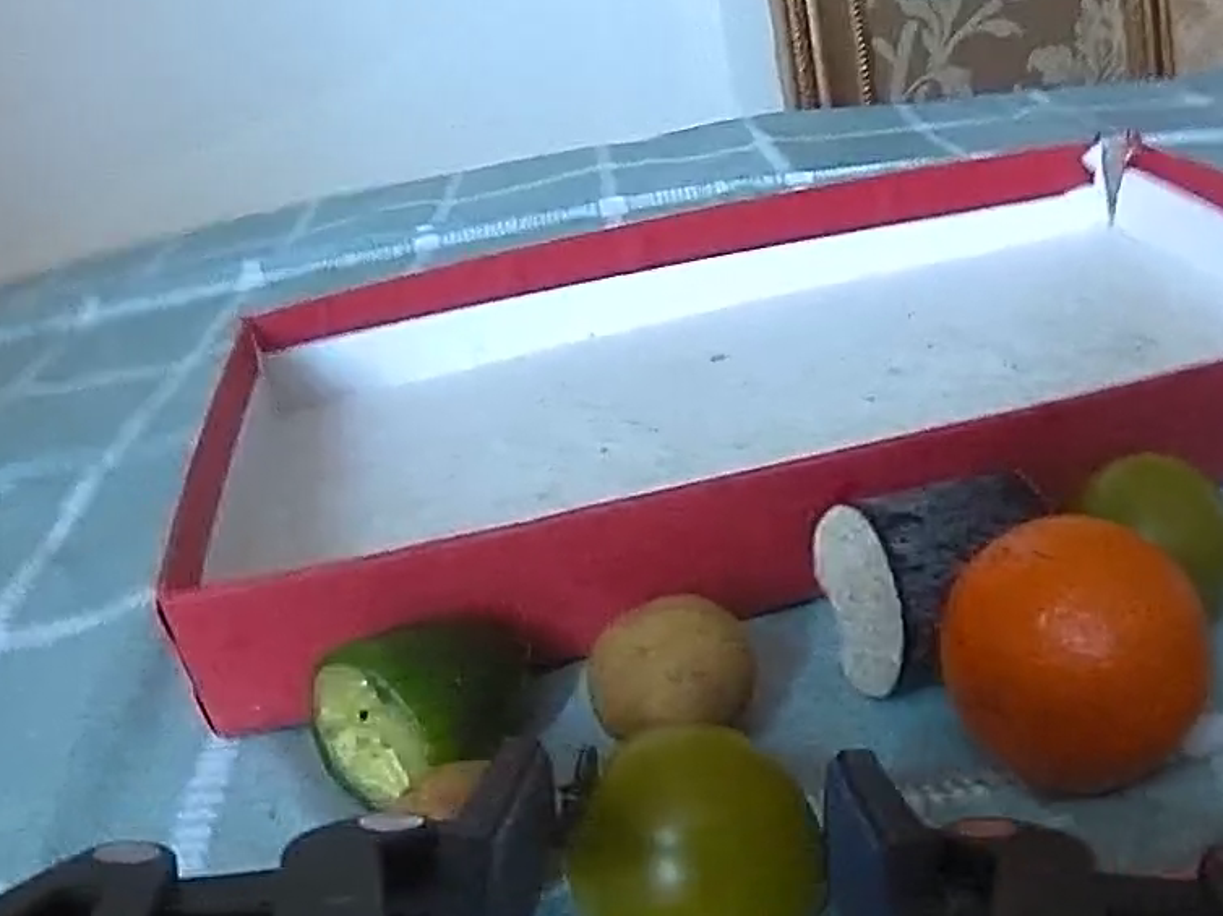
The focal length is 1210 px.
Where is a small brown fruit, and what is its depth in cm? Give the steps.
Pixel: (672, 662)
Opposite edges: (584, 676), (754, 655)
Span in pixels = sqrt((754 - 584)^2 + (676 - 655)^2) = 171 px
True span ≈ 2.8 cm
Depth = focal length * true span / span in pixels = 1210 * 2.8 / 171 = 19.8 cm
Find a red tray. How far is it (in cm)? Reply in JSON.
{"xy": [469, 574], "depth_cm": 21.7}
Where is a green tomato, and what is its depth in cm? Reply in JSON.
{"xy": [693, 869], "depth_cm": 14.2}
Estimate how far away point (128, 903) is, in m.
0.083
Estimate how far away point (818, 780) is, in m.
0.195
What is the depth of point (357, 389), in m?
0.382
